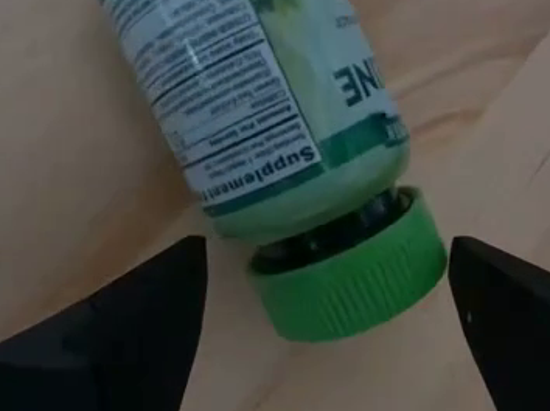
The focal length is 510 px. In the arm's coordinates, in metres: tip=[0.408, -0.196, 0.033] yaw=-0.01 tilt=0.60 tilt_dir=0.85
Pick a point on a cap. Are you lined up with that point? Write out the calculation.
Cap: pixel (351, 267)
Spot straight below the gripper: (335, 261)
Gap right in the picture ≈ -0.003 m
Gap up in the picture ≈ 0.000 m
Picture right, in the arm's axes = (cos(yaw), sin(yaw)) = (cos(-0.01), sin(-0.01)) = (1.000, -0.010)
Picture up, in the arm's axes = (-sin(yaw), cos(yaw)) = (0.010, 1.000)
Move = gap right × picture right + gap up × picture up = -0.003 × (1.000, -0.010) + 0.000 × (0.010, 1.000) = (-0.003, 0.000) m
Goal = tip + move = (0.408, -0.196) + (-0.003, 0.000) = (0.405, -0.196) m
Distance to move = √((-0.003)² + 0.000²) = 0.003 m
Lined up (within 0.02 m)? 0.003 < 0.02, so yes
